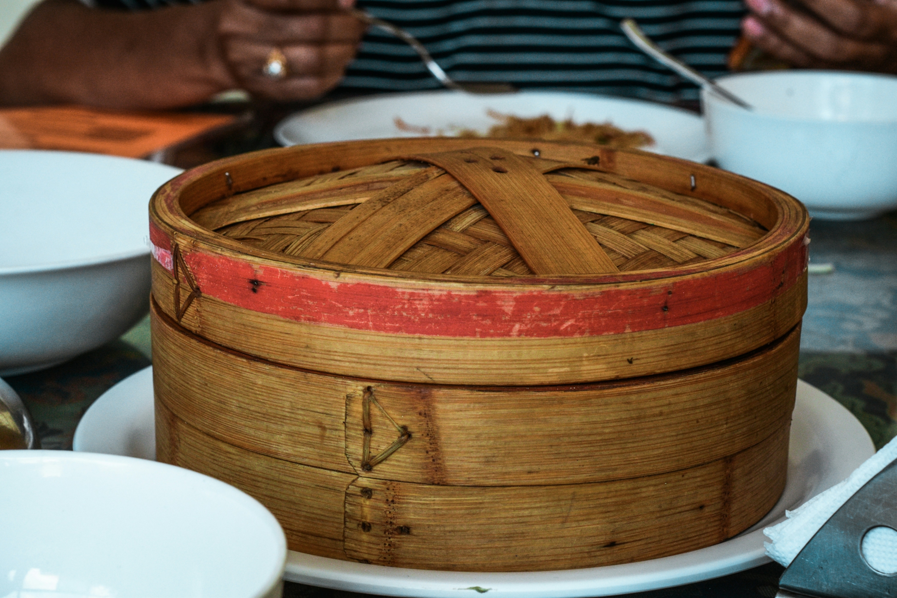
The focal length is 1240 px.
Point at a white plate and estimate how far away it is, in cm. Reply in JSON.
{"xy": [476, 116], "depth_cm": 80.7}
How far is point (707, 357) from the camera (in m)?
0.350
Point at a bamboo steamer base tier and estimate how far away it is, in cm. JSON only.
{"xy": [484, 454], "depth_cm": 34.2}
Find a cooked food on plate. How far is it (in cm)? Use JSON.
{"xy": [547, 130], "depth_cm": 69.3}
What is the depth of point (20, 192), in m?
0.539
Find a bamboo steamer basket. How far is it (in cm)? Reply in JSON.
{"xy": [478, 350], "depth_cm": 33.6}
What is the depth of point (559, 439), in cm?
34.4
